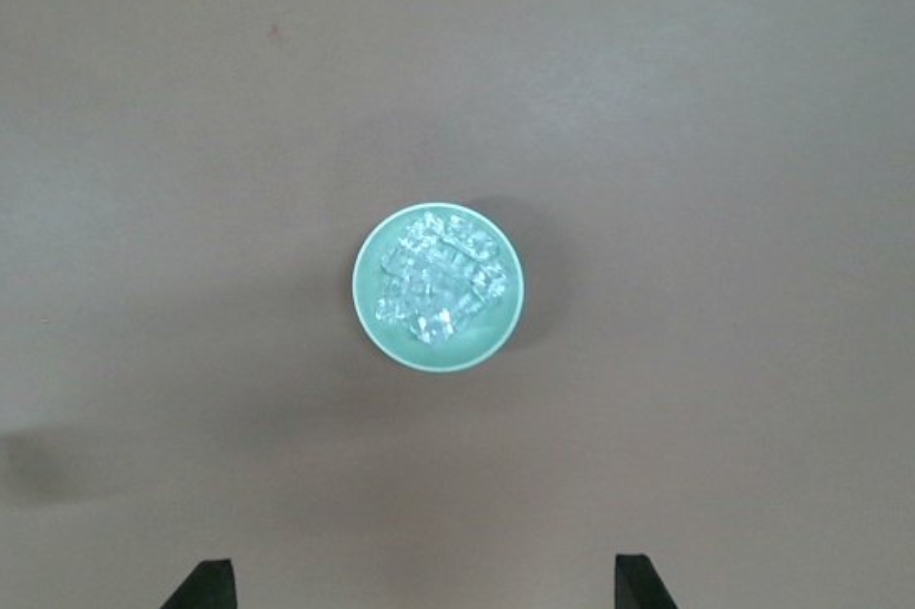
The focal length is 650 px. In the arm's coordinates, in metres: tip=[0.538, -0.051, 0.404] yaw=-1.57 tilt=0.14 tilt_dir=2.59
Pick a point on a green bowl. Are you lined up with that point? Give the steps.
Green bowl: at (488, 331)
Spot straight below the gripper: (483, 299)
Offset right in the picture ≈ 0.004 m
Offset up in the picture ≈ -0.024 m
Picture right, in the arm's axes = (cos(yaw), sin(yaw)) = (cos(-1.57), sin(-1.57)) = (0.001, -1.000)
Picture up, in the arm's axes = (-sin(yaw), cos(yaw)) = (1.000, 0.001)
Move = offset right × picture right + offset up × picture up = 0.004 × (0.001, -1.000) + (-0.024) × (1.000, 0.001) = (-0.024, -0.004) m
New position = tip + move = (0.538, -0.051) + (-0.024, -0.004) = (0.514, -0.055) m
Length of the move = √((-0.024)² + (-0.004)²) = 0.024 m
Lined up (within 0.02 m)? 0.024 ≥ 0.02, so no
